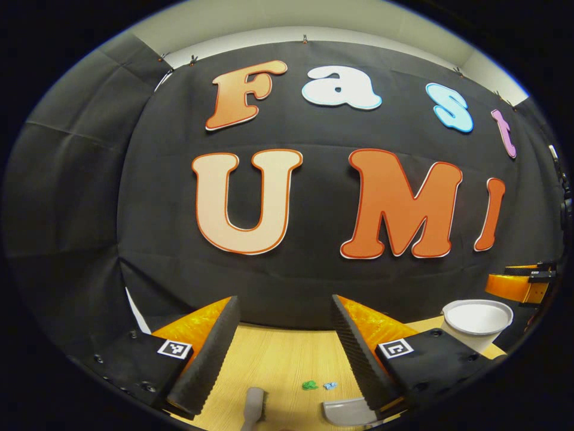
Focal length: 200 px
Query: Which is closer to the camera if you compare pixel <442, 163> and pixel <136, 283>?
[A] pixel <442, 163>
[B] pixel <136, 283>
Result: A
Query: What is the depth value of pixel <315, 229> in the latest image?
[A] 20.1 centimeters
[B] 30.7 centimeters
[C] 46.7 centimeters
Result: C
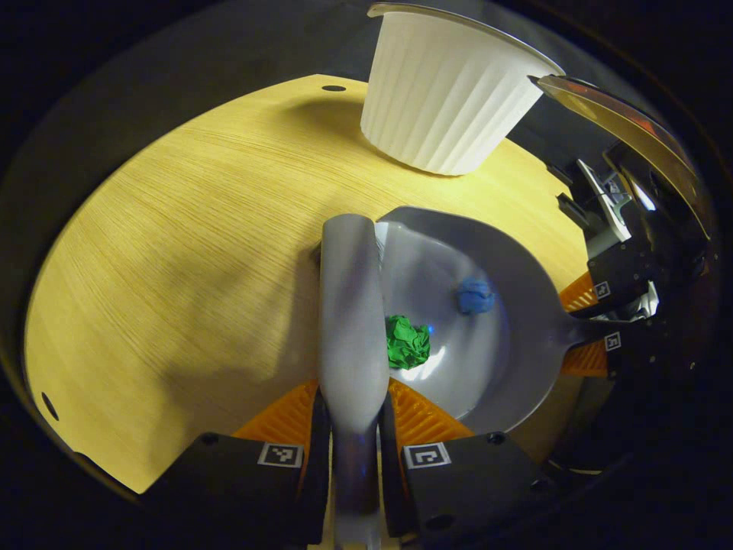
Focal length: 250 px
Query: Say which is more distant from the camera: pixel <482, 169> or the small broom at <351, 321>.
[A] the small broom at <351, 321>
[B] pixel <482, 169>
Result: B
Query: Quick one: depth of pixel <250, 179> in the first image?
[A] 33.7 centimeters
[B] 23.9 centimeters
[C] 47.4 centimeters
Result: C
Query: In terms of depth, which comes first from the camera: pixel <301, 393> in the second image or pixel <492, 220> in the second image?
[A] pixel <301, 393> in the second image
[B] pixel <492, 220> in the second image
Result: A
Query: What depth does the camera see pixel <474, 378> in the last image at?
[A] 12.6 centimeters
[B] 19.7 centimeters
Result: B
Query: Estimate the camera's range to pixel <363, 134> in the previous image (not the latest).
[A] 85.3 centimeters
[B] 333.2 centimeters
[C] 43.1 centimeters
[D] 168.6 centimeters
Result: C
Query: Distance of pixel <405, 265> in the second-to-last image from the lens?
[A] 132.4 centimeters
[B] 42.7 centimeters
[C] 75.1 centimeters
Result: B
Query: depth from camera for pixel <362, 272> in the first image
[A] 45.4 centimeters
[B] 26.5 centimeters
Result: A
